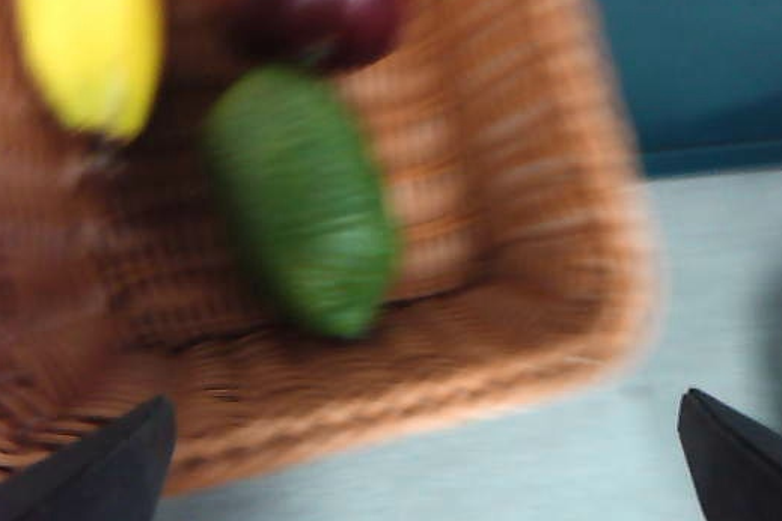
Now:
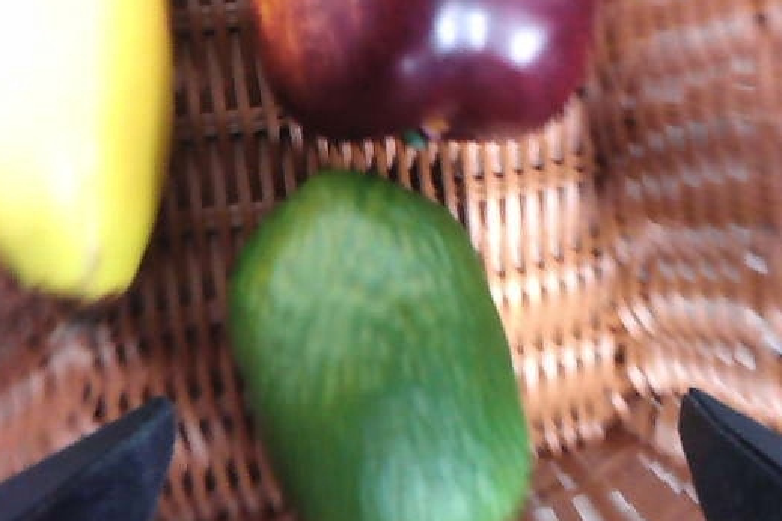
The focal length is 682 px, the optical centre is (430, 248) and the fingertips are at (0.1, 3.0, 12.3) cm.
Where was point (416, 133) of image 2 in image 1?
[305, 52]
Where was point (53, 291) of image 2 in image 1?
[90, 128]
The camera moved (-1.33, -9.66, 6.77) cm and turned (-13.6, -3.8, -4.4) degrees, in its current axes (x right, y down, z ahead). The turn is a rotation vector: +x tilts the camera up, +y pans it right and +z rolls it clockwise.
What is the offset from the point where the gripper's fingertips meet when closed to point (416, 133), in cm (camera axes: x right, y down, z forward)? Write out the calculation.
Same point in image 1: (305, 52)
Lens distortion: small
Corrected for the turn = (305, 52) rotated by (13.6, 3.8, 4.4) degrees = (364, -145)
Disparity in y = -145 - 133 = -278 px
Pixels from centre = -145 - 248 = -393 px
Depth = (focal length * move down - pixels from centre * move ahead) / disparity = (682 * (-9.66) - (-393) * 6.77) / (-278) = (-6588.12 - (-2660.61)) / (-278) = -3927.51 / (-278) = 14.1 cm
Right of the camera = (x - centre x) * depth / focal length = (416 - 430) * 14.1 / 682 = -0.3 cm
Down from the camera = (y - centre y) * depth / focal length = (133 - 248) * 14.1 / 682 = -2.4 cm
From the fingertips = (right, down, depth) - fingertips = (-0.3, -2.4, 14.1) - (0.1, 3.0, 12.3) = (-0.4, -5.4, 1.8) cm
Between the fingers? no
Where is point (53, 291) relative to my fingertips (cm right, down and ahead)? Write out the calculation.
Same point in image 1: (90, 128)
Lens distortion: small
Corrected for the turn = (90, 128) rotated by (13.6, 3.8, 4.4) degrees = (138, -69)
Disparity in y = -69 - 291 = -360 px
Pixels from centre = -69 - 248 = -317 px
Depth = (focal length * move down - pixels from centre * move ahead) / disparity = (682 * (-9.66) - (-317) * 6.77) / (-360) = (-6588.12 - (-2146.09)) / (-360) = -4442.03 / (-360) = 12.3 cm
Right of the camera = (x - centre x) * depth / focal length = (53 - 430) * 12.3 / 682 = -6.8 cm
Down from the camera = (y - centre y) * depth / focal length = (291 - 248) * 12.3 / 682 = 0.8 cm
From the fingertips = (right, down, depth) - fingertips = (-6.8, 0.8, 12.3) - (0.1, 3.0, 12.3) = (-6.9, -2.2, 0.0) cm
Between the fingers? no
